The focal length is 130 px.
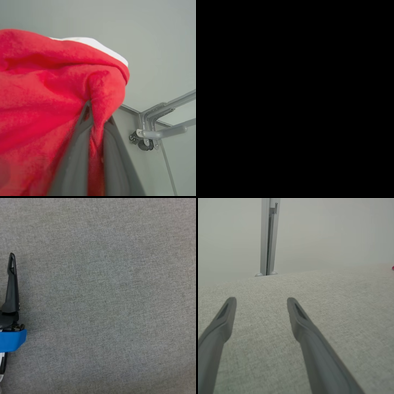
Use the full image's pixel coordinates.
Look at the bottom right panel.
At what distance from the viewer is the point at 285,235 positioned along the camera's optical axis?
535 mm

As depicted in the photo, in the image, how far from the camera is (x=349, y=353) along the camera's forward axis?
5.16 inches

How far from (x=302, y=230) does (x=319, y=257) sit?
0.17m

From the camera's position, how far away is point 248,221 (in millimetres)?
436

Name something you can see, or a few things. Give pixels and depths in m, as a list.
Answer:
- straight metal post (268, 236): 0.516 m

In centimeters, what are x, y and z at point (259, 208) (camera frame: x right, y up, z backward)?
(-12.1, 30.2, -43.3)

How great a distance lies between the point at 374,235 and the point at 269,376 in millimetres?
898

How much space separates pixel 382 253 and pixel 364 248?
0.599ft

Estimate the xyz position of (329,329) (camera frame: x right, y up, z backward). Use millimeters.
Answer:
(34, -35, -153)

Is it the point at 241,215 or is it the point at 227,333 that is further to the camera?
the point at 241,215

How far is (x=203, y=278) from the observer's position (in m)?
0.45

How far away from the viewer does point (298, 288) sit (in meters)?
0.23

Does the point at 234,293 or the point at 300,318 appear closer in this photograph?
the point at 300,318

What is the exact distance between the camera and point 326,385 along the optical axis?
0.05m

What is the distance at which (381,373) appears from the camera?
12.1 centimetres

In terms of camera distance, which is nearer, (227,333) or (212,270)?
(227,333)

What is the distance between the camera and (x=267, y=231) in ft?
1.61

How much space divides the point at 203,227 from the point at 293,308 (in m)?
0.47
